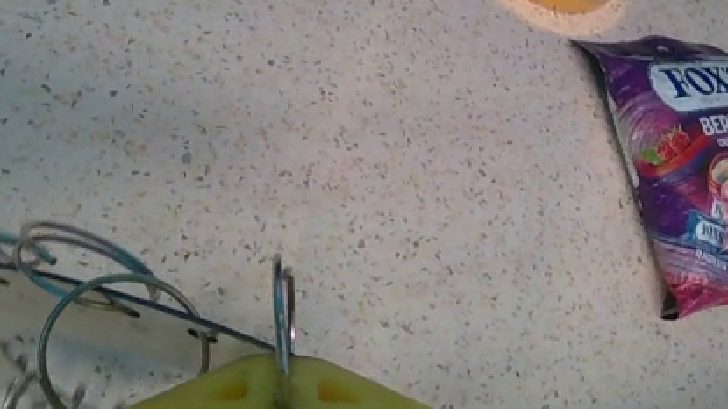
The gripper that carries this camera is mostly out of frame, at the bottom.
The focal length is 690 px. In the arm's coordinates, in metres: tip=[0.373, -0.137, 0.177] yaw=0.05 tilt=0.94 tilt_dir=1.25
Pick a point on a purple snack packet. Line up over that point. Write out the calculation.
Purple snack packet: at (713, 193)
Spot straight below the gripper: (67, 404)
Error right in the image ~ 0.322 m
Error up in the image ~ 0.111 m
Image right, in the arm's axes = (cos(yaw), sin(yaw)) = (cos(0.05), sin(0.05)) = (0.999, 0.050)
Image up, in the arm's axes = (-sin(yaw), cos(yaw)) = (-0.050, 0.999)
Move = error right * image right + error up * image up = 0.322 * (0.999, 0.050) + 0.111 * (-0.050, 0.999) = (0.316, 0.127) m
Target = tip + move = (0.373, -0.137) + (0.316, 0.127) = (0.689, -0.010) m
Distance to move = sqrt(0.316**2 + 0.127**2) = 0.341 m
Lined up already (within 0.02 m)? 0.341 >= 0.02, so no
